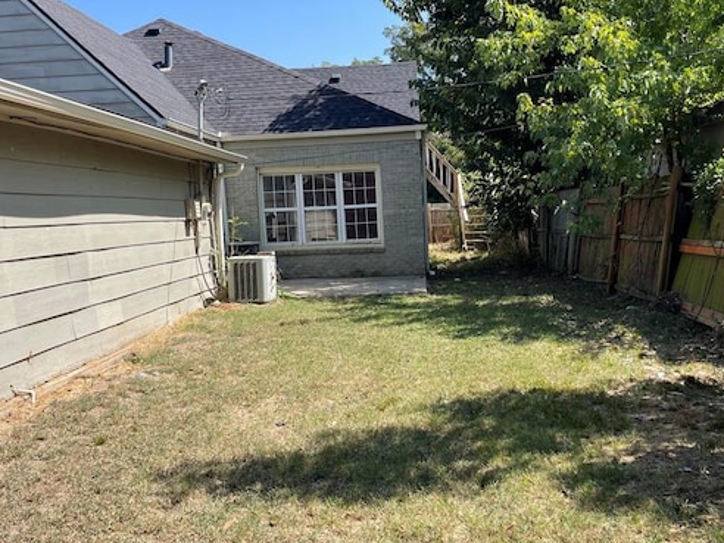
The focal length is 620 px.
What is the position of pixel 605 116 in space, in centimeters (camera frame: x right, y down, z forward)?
(296, -188, 738)

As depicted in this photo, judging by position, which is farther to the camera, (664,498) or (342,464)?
(342,464)

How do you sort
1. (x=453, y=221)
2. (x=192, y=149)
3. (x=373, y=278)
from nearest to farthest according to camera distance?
(x=192, y=149), (x=373, y=278), (x=453, y=221)

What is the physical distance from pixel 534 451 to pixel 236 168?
25.4ft

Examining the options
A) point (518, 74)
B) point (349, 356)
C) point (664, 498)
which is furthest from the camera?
point (518, 74)

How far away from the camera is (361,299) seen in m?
10.3

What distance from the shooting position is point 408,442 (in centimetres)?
409

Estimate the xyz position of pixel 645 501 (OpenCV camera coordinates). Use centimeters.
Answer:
(145, 117, 316)

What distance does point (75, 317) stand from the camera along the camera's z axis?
632 cm

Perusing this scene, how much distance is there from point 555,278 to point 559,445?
868cm

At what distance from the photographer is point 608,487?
131 inches

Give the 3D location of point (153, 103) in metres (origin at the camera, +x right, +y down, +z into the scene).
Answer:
(-3.67, -2.97, 11.02)

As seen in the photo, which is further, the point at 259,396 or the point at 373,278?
the point at 373,278

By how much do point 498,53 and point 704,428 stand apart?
23.5 feet

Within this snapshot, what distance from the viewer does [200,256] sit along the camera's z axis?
9.78 meters

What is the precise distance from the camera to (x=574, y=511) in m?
3.09

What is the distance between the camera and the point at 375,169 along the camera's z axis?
42.1 ft

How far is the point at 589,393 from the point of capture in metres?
4.97

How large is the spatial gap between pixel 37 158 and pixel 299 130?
7427 millimetres

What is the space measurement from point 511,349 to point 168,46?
12.3 meters

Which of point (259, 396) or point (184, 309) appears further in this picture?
point (184, 309)

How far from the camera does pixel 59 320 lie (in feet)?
19.9

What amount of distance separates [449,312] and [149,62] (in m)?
9.82
